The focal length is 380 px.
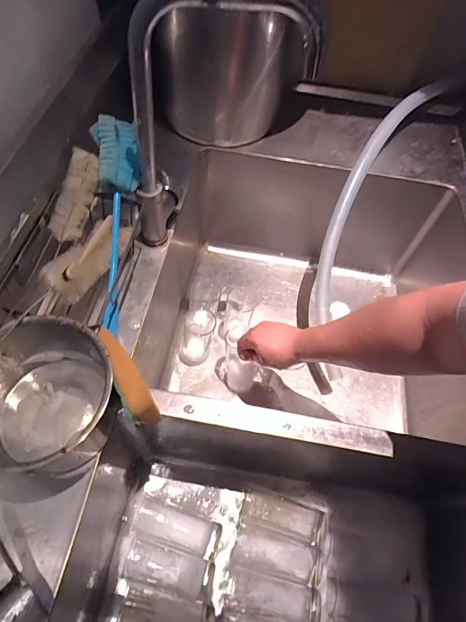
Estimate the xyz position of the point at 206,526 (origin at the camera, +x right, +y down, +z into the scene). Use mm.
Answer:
(-44, 357, 618)

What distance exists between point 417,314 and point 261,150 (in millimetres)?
523

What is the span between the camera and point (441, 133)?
84.0 centimetres

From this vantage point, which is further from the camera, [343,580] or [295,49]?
[295,49]

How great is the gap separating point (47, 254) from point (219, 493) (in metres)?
0.494

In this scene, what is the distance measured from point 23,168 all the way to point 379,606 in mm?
809

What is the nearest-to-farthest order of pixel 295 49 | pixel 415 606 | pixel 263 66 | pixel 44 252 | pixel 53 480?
pixel 53 480 → pixel 44 252 → pixel 415 606 → pixel 295 49 → pixel 263 66

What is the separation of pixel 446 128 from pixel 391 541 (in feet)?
2.750

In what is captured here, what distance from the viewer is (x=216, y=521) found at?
65.0 cm

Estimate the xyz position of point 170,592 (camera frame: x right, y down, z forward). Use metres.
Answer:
(-0.098, 0.435, 0.573)

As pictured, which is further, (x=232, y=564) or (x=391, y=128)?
(x=391, y=128)

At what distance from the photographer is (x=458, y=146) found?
2.711 feet

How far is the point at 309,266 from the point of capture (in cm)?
97.7

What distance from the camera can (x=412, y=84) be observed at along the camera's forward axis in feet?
2.663

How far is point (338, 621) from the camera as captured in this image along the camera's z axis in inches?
22.78

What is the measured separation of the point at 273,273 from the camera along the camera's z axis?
3.205 feet

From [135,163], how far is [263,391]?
1.622 feet

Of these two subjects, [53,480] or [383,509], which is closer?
[53,480]

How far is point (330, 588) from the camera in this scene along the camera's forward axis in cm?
60.9

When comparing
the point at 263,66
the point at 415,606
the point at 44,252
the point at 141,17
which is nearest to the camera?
the point at 141,17

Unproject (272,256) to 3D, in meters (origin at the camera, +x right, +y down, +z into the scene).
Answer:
(0.100, -0.140, 0.981)

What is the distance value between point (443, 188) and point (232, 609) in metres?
0.844

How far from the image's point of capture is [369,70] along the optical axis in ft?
2.368
